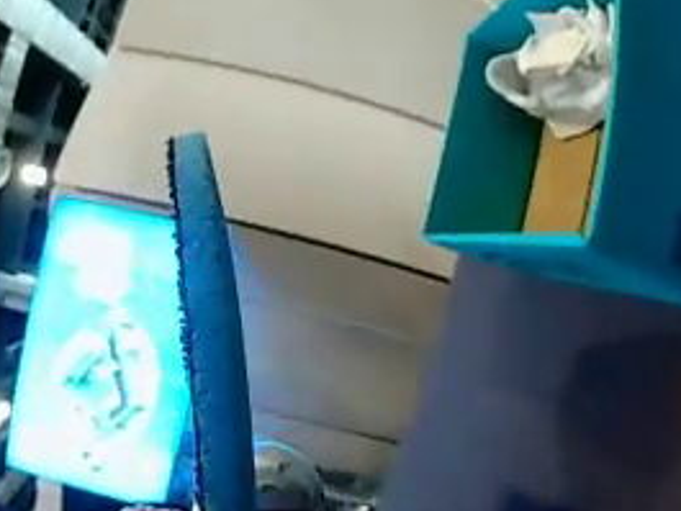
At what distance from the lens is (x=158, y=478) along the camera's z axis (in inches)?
68.83

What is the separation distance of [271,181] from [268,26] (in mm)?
709

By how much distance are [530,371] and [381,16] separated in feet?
6.518

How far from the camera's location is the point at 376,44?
7.232 feet

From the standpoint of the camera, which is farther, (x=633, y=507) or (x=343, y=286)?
(x=343, y=286)

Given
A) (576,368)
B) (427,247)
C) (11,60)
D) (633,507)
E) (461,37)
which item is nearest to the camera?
(633,507)

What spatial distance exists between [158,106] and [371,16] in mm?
977

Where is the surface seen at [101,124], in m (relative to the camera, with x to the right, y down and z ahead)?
(-0.885, -0.537, 1.901)

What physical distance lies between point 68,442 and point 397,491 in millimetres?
1379

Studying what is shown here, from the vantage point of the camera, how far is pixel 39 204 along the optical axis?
541.7 centimetres

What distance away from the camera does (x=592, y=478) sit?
427mm

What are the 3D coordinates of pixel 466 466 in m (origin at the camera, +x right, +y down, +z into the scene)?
(0.176, 0.272, 0.673)

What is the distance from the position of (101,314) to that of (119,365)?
0.192 metres

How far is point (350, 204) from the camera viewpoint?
2037mm

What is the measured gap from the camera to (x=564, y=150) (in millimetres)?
642

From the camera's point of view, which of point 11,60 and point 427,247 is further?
point 11,60

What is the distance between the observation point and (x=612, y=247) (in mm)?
333

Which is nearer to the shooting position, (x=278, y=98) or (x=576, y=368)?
(x=576, y=368)

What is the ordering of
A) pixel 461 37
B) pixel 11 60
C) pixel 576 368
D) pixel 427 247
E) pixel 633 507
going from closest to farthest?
pixel 633 507 < pixel 576 368 < pixel 427 247 < pixel 461 37 < pixel 11 60

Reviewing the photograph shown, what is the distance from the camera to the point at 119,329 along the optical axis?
1735mm

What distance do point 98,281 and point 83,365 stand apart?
0.308 meters

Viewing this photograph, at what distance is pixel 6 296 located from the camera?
510.5cm

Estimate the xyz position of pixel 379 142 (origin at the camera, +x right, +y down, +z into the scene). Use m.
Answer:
(0.163, -0.458, 2.157)
